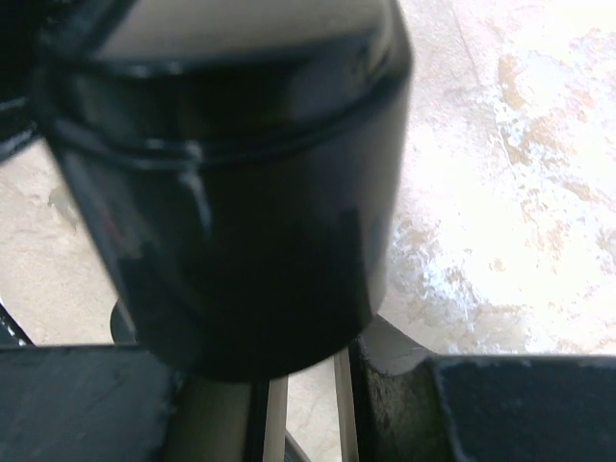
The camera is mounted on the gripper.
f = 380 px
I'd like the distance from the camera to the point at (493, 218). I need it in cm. approximately 15.7 cm
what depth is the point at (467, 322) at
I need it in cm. approximately 16.6 cm
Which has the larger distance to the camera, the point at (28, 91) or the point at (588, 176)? the point at (588, 176)
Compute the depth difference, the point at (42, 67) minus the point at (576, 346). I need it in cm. approximately -9.9 cm
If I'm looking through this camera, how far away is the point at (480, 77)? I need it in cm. approximately 14.9 cm
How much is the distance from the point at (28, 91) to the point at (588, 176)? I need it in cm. approximately 17.9 cm
